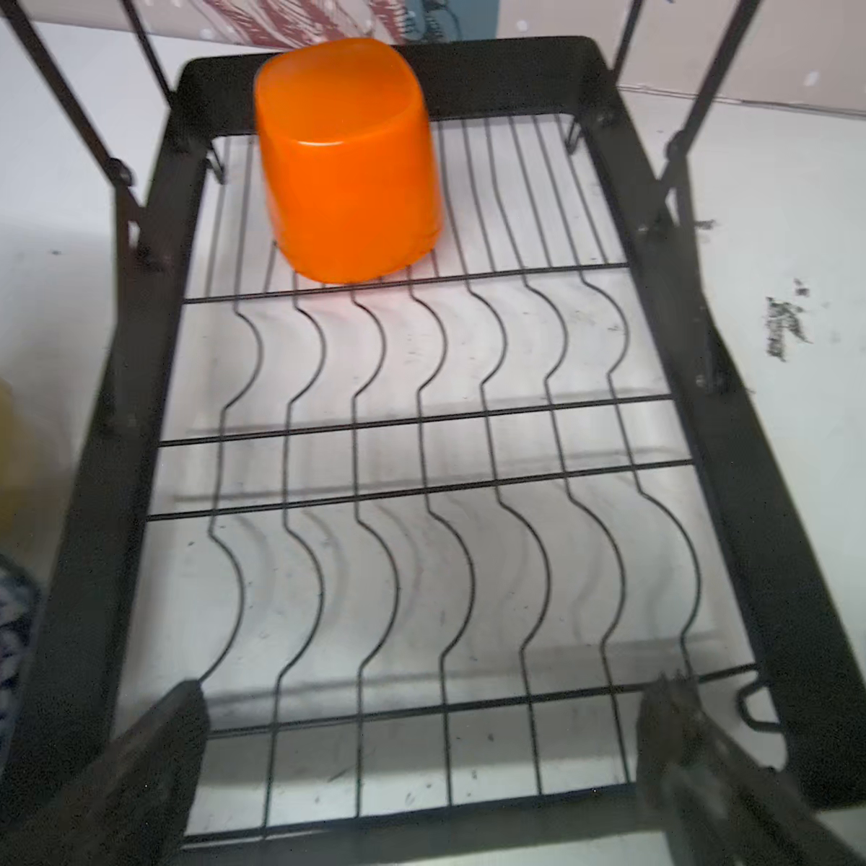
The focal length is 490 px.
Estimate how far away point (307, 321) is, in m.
0.30
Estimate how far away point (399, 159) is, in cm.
24.9
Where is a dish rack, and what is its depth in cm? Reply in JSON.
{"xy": [430, 512], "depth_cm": 24.4}
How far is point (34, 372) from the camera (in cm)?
30.2
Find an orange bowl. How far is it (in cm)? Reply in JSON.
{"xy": [338, 97], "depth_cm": 24.9}
